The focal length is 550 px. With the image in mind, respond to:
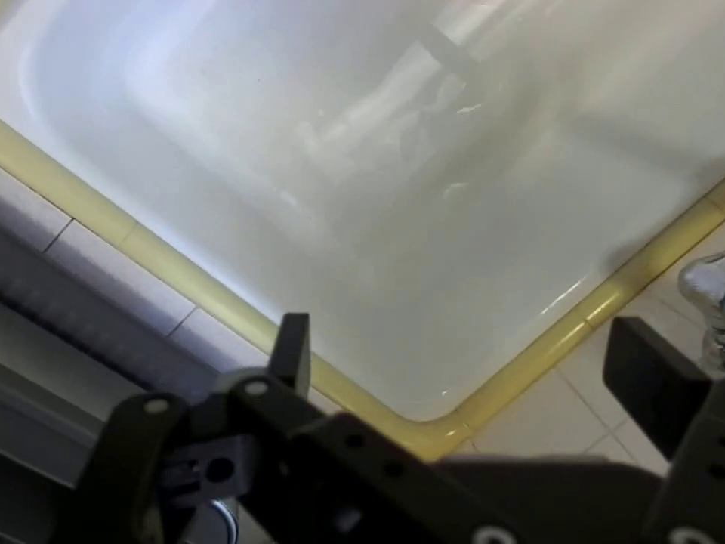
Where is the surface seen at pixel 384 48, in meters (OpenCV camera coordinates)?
(0.022, -0.221, 0.549)

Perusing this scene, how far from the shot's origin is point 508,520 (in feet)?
0.25

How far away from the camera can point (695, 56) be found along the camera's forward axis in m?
0.58

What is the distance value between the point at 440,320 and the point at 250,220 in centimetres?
23.1

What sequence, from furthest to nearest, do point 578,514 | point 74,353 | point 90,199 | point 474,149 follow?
1. point 474,149
2. point 90,199
3. point 74,353
4. point 578,514

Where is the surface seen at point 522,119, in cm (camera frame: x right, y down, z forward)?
(17.4, -16.6, 60.6)

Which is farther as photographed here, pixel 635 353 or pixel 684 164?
pixel 684 164

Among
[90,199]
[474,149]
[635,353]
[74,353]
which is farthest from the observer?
[474,149]

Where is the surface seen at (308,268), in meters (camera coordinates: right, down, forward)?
(-0.058, -0.004, 0.588)

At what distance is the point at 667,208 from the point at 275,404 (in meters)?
0.52

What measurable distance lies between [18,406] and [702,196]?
564 mm

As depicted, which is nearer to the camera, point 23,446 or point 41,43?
point 23,446

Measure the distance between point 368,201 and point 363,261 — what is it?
0.235ft

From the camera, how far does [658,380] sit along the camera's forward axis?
133 mm

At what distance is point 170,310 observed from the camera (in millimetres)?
434

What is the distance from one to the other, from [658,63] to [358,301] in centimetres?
40.7

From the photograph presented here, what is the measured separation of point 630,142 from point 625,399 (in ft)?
1.63

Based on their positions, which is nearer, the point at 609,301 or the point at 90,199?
the point at 90,199

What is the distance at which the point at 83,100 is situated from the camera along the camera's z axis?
1.449ft

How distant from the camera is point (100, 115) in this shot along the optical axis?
1.490 ft

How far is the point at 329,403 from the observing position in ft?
1.64

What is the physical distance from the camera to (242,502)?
0.12 metres

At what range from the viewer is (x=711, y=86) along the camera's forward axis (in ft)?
1.80
